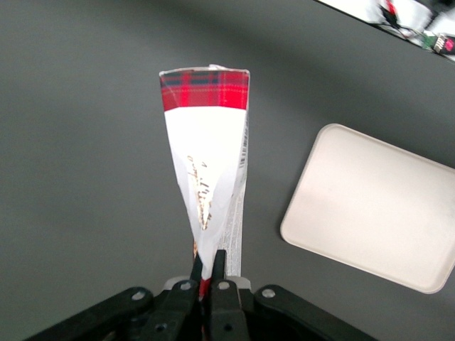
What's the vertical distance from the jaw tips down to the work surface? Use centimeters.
41.1 cm

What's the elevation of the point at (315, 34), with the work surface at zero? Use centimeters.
0.0 cm

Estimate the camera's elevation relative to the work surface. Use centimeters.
56.6 cm

